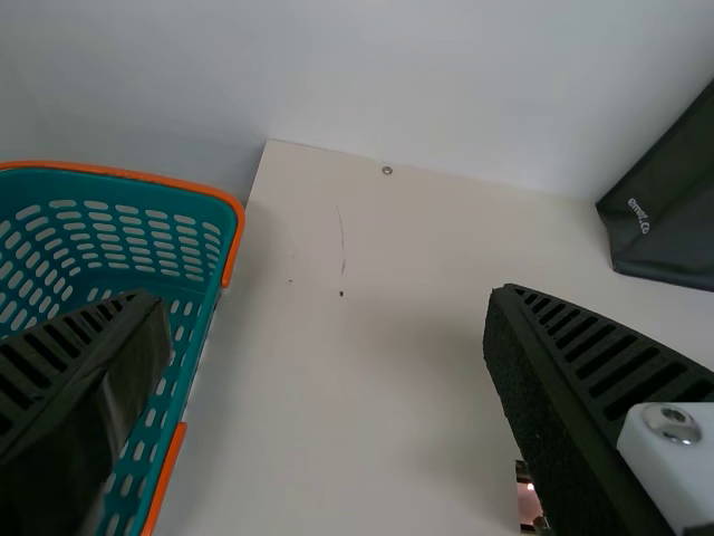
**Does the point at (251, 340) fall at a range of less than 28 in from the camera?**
yes

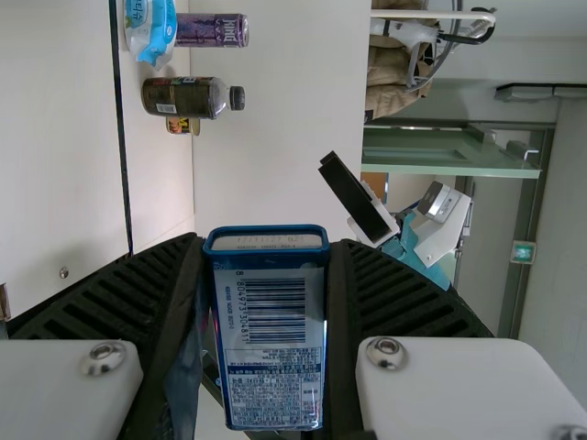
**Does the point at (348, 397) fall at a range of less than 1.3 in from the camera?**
no

